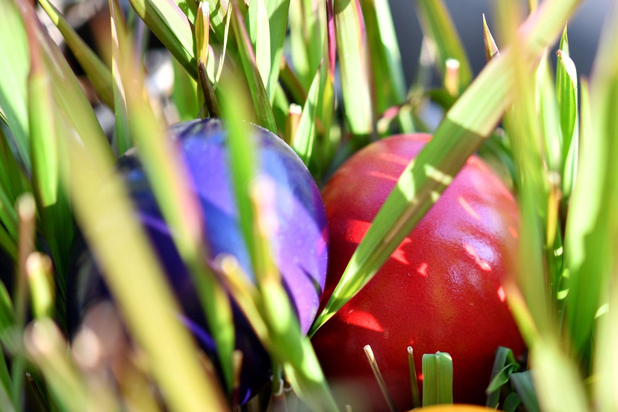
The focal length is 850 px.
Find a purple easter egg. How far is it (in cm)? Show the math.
Position in the image: (226, 235)
Edges: (69, 283), (322, 204)
Size in pixels = sqrt((322 - 69)^2 + (283 - 204)^2) = 265 px
True size ≈ 5.1 cm
Distance = focal length * true size / size in pixels = 850 * 5.1 / 265 = 16.4 cm
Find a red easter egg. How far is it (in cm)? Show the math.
Position in the image: (420, 278)
Edges: (409, 408), (425, 134)
Size in pixels = sqrt((425 - 409)^2 + (408 - 134)^2) = 274 px
True size ≈ 6.1 cm
Distance = focal length * true size / size in pixels = 850 * 6.1 / 274 = 18.9 cm
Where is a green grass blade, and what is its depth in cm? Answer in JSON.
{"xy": [268, 275], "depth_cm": 12.1}
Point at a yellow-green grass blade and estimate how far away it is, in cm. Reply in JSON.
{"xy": [153, 313], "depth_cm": 10.1}
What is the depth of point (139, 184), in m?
0.159
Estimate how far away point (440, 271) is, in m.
0.187
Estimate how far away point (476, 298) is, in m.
0.188
